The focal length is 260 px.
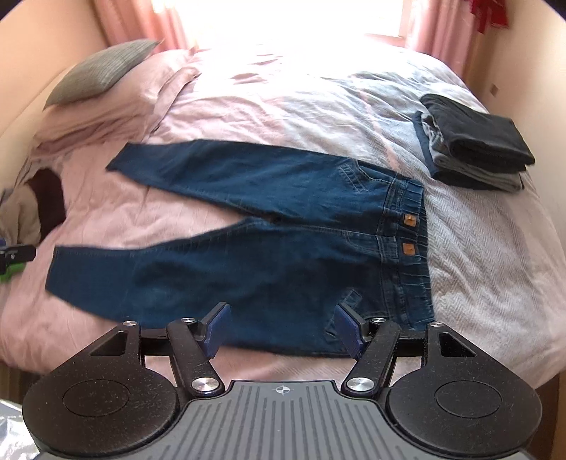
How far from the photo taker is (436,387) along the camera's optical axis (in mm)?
51

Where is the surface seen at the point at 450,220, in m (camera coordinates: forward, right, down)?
(0.486, 0.362, -0.053)

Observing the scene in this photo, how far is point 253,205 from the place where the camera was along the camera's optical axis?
20.13 inches

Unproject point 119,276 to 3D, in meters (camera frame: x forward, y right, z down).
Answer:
(0.467, -0.338, 0.064)

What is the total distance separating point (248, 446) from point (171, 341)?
5.0 centimetres

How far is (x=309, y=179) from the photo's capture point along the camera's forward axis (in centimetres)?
55.2

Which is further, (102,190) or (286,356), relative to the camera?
(102,190)

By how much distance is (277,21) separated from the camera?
134.9 cm

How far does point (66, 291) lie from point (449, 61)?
2.366 metres

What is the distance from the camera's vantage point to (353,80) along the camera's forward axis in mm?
789

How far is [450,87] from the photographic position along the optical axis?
2.422 feet

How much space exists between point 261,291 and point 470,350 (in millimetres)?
383

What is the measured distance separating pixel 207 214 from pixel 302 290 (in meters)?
0.263

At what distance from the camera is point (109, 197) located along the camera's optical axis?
23.95 inches

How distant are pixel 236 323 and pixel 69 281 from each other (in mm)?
430

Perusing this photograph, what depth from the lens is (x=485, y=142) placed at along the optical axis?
44.7 cm

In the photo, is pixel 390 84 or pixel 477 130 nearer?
pixel 477 130

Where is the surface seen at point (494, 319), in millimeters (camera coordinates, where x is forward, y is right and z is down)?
(362, 395, 138)

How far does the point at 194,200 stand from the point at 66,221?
1.449 ft

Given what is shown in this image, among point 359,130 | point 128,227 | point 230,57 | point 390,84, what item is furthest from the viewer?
point 230,57

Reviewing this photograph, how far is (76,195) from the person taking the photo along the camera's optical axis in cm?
63.1

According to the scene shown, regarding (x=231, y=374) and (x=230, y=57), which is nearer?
(x=231, y=374)

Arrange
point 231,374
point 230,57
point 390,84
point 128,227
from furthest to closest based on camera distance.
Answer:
1. point 230,57
2. point 390,84
3. point 128,227
4. point 231,374
